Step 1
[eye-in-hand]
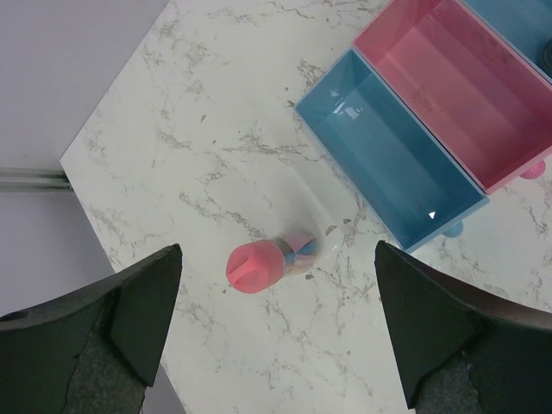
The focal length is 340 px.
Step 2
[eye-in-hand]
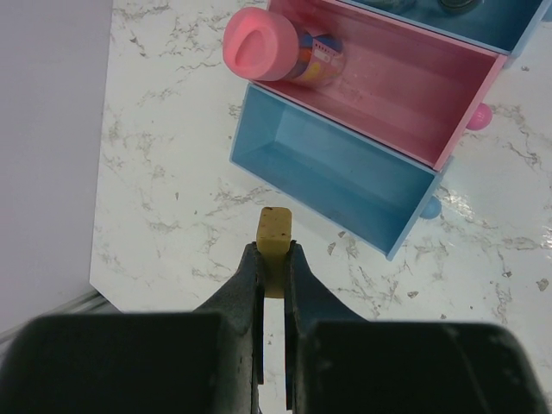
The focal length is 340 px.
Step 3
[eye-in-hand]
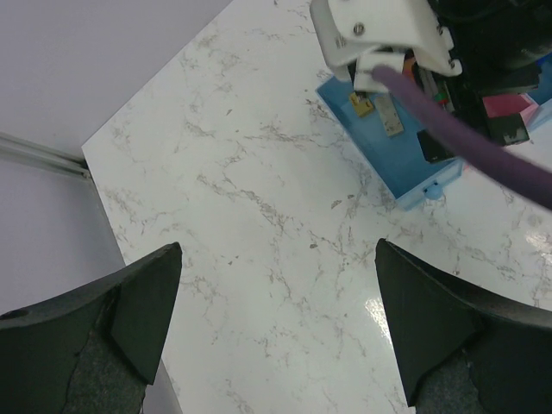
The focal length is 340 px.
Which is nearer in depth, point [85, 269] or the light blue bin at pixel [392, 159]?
light blue bin at pixel [392, 159]
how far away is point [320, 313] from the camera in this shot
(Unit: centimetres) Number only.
42.2
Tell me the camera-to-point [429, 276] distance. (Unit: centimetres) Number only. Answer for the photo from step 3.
10.1
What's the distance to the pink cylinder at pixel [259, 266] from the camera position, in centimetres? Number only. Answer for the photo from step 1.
27.2
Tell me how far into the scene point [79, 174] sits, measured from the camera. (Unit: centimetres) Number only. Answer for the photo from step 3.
67.1
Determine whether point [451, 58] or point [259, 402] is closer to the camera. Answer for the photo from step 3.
point [451, 58]
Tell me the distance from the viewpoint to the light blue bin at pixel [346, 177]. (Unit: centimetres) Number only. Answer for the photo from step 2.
33.1
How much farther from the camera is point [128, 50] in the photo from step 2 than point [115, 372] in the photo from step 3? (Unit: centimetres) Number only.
34.9
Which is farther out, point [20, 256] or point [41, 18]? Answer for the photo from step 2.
point [20, 256]
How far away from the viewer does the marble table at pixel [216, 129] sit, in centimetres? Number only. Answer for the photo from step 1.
44.4
